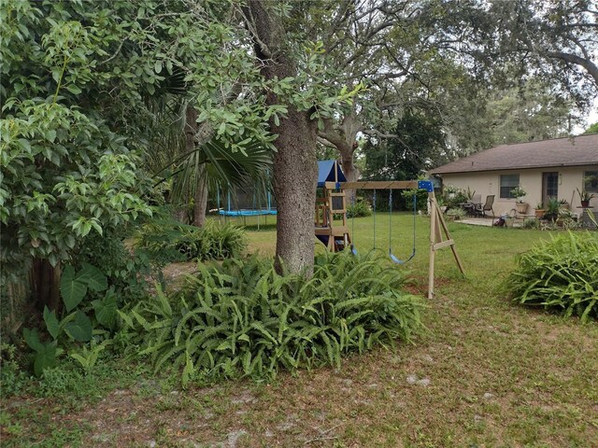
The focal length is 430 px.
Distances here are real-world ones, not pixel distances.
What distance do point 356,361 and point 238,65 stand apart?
254 centimetres

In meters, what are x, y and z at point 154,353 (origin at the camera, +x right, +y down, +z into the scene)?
(-1.18, 1.05, 3.46)

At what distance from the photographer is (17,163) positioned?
2340 mm

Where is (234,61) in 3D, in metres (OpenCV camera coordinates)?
(-0.46, -1.17, 3.05)

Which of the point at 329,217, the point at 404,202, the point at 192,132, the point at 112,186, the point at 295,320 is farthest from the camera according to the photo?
the point at 404,202

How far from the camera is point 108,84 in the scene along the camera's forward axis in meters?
3.11

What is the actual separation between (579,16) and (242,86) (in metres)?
10.7

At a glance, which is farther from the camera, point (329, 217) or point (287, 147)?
point (329, 217)

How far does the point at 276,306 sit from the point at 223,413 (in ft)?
3.45

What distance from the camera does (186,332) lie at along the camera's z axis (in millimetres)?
3576

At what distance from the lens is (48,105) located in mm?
2316

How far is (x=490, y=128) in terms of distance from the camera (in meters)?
21.8

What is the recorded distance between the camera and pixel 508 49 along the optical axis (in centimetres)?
1056

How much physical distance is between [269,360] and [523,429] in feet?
5.97

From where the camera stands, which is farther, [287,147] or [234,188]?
[234,188]

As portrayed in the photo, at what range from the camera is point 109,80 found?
311 cm

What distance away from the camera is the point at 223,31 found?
2.99m

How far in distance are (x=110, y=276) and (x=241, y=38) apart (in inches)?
99.9

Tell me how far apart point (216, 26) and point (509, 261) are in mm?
6833

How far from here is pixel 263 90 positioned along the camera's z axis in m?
3.74

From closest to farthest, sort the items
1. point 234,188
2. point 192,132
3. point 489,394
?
point 489,394 < point 234,188 < point 192,132

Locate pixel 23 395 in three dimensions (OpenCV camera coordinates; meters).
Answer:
(-1.98, 1.23, 3.06)

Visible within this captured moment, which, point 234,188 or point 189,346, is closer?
point 189,346
